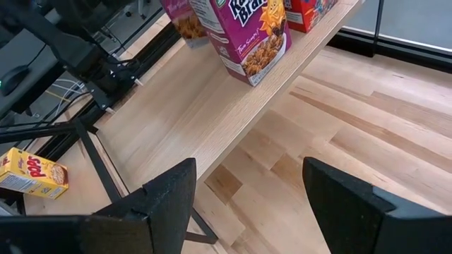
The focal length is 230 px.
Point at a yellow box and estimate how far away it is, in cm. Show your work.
Pixel: (33, 176)
Opposite edges: (29, 193), (37, 157)
Span in pixels = √((37 − 29)² + (193 − 157)²) = 37 px
Actual span ≈ 8.0 cm
Depth = focal length × actual span / span in pixels = 230 × 8.0 / 37 = 49.7 cm
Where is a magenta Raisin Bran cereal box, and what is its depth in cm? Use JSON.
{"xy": [181, 14], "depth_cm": 25.7}
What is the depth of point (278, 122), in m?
0.405
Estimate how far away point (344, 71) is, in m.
0.404
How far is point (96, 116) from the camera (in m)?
0.621
